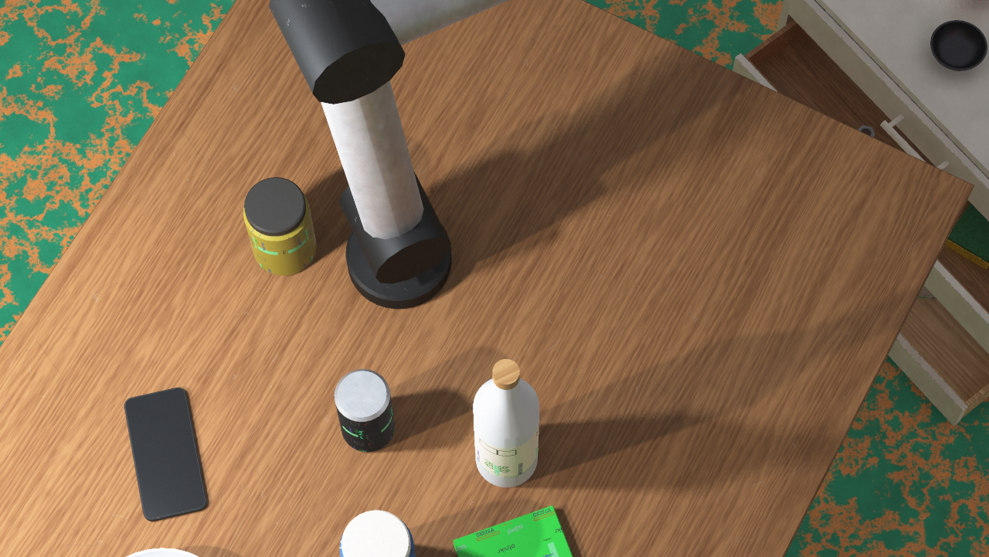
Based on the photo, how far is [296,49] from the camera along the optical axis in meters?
2.164

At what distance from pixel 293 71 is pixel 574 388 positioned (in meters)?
0.574

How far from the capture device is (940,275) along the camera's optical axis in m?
3.229

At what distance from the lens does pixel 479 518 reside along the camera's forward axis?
8.658 feet

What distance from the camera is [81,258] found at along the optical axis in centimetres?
277.5

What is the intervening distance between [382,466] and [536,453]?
194 millimetres

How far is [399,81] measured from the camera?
9.417 ft

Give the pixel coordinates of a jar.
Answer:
(280, 226)

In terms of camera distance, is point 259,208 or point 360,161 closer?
point 360,161

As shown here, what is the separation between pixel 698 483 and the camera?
2.654 m

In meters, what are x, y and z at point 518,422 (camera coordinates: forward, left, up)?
(2.468, -0.027, -0.162)

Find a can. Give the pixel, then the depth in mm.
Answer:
[365, 410], 2564 mm

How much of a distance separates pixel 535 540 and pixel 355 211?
449 mm

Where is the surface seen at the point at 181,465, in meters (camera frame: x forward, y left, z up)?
(2.659, 0.380, -0.227)

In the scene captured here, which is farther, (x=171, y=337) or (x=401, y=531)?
(x=171, y=337)

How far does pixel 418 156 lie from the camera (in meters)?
2.828

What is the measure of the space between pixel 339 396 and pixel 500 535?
10.14 inches

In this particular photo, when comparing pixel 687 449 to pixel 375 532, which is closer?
pixel 375 532

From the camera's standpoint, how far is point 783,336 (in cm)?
272.7
